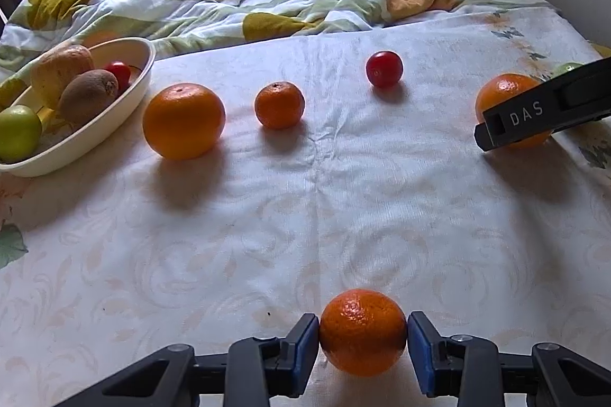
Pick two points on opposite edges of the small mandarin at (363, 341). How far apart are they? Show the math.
True span ≈ 3.3 cm
Edge pixels: (363, 289), (363, 377)
Span in the image = 377 - 289 = 88 px
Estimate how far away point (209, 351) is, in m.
0.174
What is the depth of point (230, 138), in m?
0.264
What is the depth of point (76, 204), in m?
0.233
